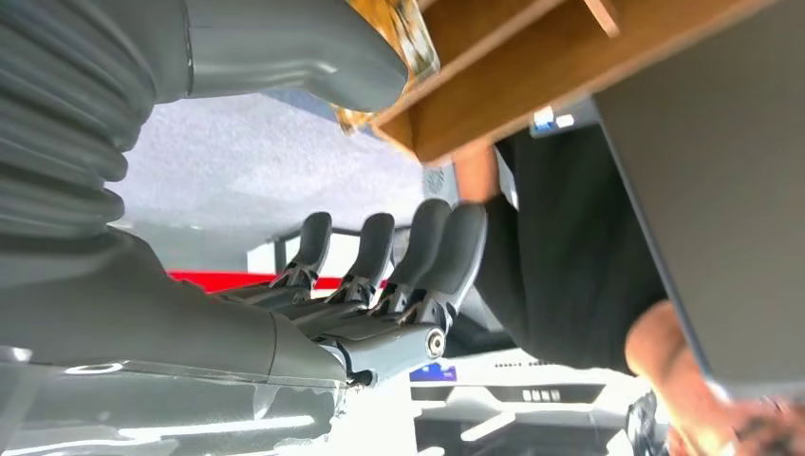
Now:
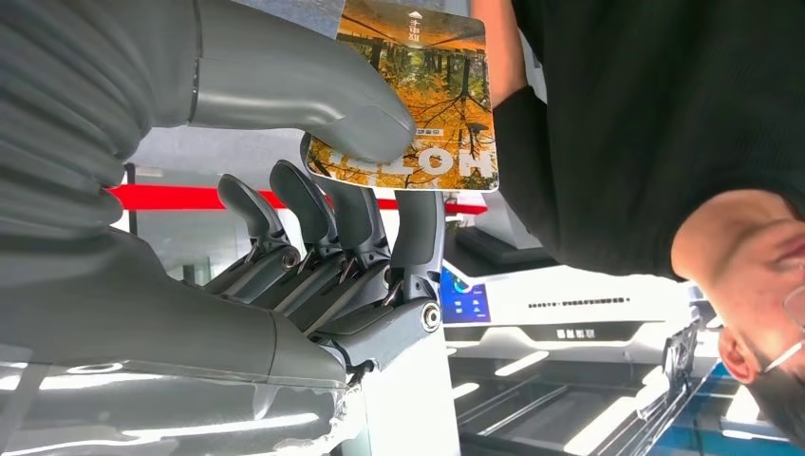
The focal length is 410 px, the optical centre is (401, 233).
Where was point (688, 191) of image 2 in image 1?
[636, 302]
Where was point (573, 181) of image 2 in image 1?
[540, 285]
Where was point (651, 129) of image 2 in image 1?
[604, 247]
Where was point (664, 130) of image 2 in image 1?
[615, 249]
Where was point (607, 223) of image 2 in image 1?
[569, 324]
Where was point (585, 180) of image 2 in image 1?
[550, 284]
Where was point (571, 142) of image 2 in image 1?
[538, 250]
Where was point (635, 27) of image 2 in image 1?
[590, 160]
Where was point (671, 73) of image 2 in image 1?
[619, 202]
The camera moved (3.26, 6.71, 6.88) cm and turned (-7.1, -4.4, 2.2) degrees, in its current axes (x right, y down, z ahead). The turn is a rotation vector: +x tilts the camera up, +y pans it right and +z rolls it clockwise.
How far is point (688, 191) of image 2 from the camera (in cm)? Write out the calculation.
Same point in image 1: (636, 302)
Lens distortion: small
Without the rotation = (636, 302) rotated by (7.1, 4.4, -2.2) degrees = (678, 243)
Parallax in y = 243 − 191 = 52 px
Pixels from centre = 243 − 233 = 10 px
Depth = (focal length × move down − pixels from centre × move ahead) / parallax = (410 × 6.71 − 10 × 6.88) / 52 = (2751.1 − 68.8) / 52 = 2682.3 / 52 = 51.6 cm
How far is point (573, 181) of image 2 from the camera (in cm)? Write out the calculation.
Same point in image 1: (540, 285)
Lens distortion: small
Without the rotation = (540, 285) rotated by (7.1, 4.4, -2.2) degrees = (576, 229)
Parallax in y = 229 − 181 = 48 px
Pixels from centre = 229 − 233 = -4 px
Depth = (focal length × move down − pixels from centre × move ahead) / parallax = (410 × 6.71 − (-4) × 6.88) / 48 = (2751.1 − (-27.52)) / 48 = 2778.62 / 48 = 57.9 cm
